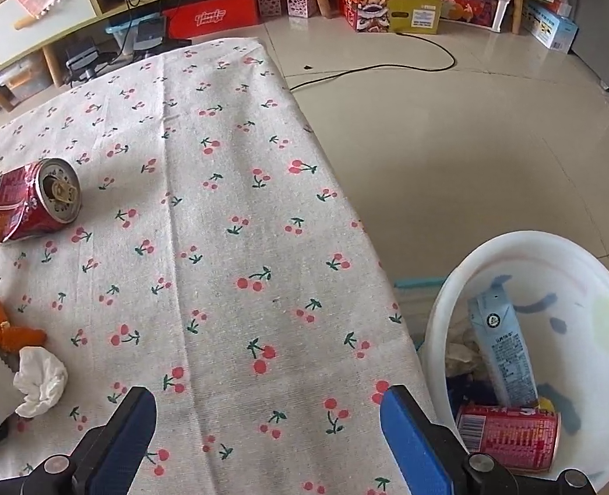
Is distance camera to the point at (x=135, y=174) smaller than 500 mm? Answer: yes
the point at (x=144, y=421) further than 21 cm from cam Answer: no
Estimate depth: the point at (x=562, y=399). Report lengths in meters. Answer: Close to 0.252 m.
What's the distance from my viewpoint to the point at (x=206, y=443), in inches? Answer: It's roughly 5.8 in from the lens.
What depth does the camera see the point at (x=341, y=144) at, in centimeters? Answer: 68.2 cm.
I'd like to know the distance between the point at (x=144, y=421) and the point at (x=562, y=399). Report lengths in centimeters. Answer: Somewhere around 34.5 cm.
